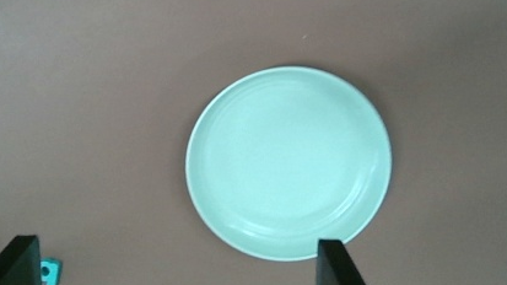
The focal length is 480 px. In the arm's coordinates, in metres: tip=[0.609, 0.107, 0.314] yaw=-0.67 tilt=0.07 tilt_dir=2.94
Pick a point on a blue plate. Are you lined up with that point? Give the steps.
Blue plate: at (289, 151)
Where the gripper would land: (219, 94)
Gap right in the picture ≈ 0.069 m
Gap up in the picture ≈ -0.064 m
Picture right, in the arm's axes = (cos(yaw), sin(yaw)) = (cos(-0.67), sin(-0.67)) = (0.784, -0.621)
Picture up, in the arm's axes = (-sin(yaw), cos(yaw)) = (0.621, 0.784)
Move = gap right × picture right + gap up × picture up = 0.069 × (0.784, -0.621) + (-0.064) × (0.621, 0.784) = (0.014, -0.093) m
Goal = tip + move = (0.609, 0.107) + (0.014, -0.093) = (0.623, 0.014) m
Length of the move = √(0.014² + (-0.093)²) = 0.094 m
Lined up (within 0.02 m)? 0.094 ≥ 0.02, so no
